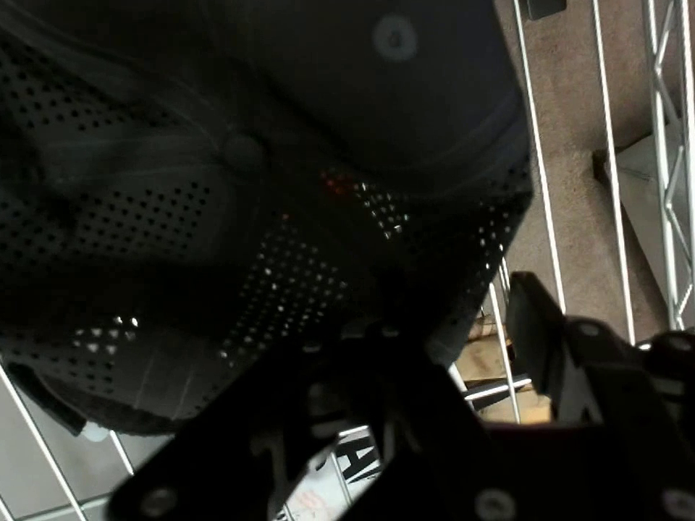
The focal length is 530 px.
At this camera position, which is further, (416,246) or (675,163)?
(675,163)

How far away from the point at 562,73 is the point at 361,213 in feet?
4.015

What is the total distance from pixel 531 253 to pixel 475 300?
1285 mm

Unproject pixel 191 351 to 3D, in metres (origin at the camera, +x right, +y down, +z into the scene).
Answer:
(-0.045, 0.026, 0.155)

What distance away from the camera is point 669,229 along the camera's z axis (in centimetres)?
24.8

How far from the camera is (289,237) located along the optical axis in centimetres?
15.3

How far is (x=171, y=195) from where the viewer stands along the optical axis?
15.0 centimetres

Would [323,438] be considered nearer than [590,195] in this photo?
Yes

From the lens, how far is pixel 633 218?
3.840 feet

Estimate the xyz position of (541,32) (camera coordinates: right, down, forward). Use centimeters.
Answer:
(43.1, -50.5, 116.1)

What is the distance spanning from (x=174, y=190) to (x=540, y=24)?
121.9 centimetres

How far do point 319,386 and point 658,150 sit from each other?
8.17 inches

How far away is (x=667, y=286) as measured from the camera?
0.267m

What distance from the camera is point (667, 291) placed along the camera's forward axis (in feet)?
0.878

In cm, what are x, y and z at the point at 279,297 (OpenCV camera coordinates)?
(-2.0, 1.1, 15.6)

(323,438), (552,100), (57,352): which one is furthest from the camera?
(552,100)

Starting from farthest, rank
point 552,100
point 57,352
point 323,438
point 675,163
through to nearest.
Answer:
point 552,100 > point 675,163 > point 57,352 > point 323,438

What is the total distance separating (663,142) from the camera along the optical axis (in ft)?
0.771

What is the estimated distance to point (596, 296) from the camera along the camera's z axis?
1394 millimetres

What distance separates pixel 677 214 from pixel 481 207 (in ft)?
0.527

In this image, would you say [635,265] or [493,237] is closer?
[493,237]

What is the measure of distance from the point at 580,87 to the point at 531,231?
356 mm

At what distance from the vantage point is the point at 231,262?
6.12 inches
